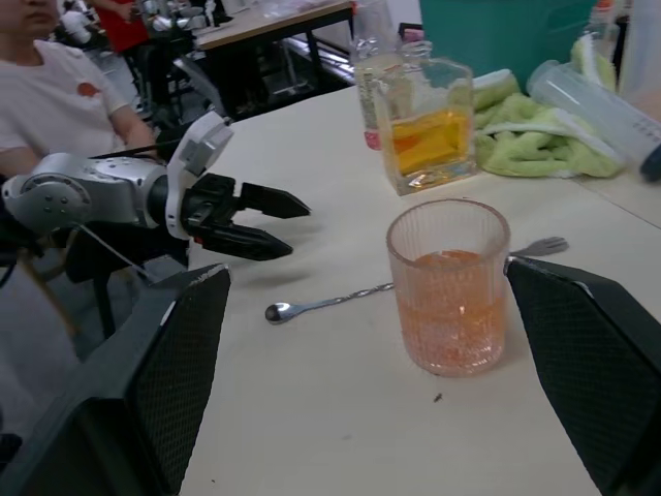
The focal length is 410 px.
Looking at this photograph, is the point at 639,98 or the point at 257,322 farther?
the point at 639,98

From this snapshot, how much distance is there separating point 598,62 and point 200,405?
521 millimetres

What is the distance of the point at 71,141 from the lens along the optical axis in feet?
3.521

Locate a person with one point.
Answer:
[51,92]

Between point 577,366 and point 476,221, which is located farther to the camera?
point 476,221

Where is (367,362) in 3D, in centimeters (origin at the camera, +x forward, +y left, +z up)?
(28.1, -2.5, -8.1)

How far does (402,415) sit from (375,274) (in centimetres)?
13.0

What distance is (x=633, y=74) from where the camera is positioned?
0.403 metres

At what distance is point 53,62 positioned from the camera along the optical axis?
1.056 metres

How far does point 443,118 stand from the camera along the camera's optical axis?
0.404m

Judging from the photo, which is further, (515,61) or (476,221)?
(515,61)

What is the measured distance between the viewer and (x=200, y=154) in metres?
0.339

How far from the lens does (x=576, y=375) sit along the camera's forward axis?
2.99 inches

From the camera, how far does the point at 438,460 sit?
221 mm

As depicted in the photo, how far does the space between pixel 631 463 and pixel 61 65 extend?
4.496 ft

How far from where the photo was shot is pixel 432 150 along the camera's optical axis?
420 millimetres

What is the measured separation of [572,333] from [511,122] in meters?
0.428

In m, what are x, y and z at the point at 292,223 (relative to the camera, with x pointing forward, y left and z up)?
(0.435, 0.041, 0.023)
